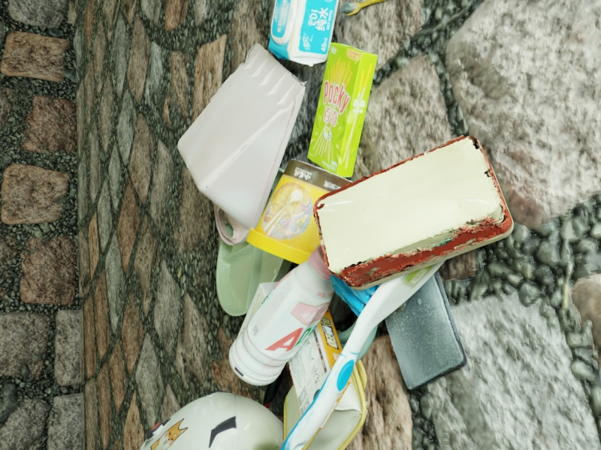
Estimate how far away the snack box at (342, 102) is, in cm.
87.4
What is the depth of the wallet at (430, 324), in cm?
72.5
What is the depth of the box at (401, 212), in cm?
62.7
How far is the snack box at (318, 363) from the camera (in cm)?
80.0
